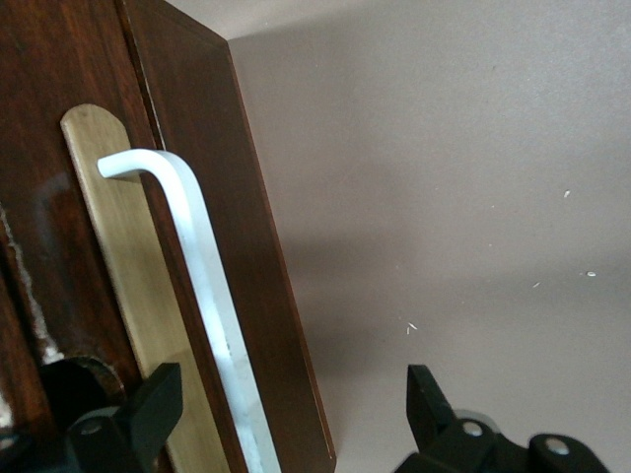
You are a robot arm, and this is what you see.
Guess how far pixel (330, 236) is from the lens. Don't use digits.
Twenty-nine centimetres

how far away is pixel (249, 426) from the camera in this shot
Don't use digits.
Fourteen centimetres

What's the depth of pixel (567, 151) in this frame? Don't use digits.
Twenty-four centimetres

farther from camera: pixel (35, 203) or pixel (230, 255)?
Pixel (230, 255)

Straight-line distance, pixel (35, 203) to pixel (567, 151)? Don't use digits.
Twenty-eight centimetres

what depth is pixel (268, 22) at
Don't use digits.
Twenty-seven centimetres

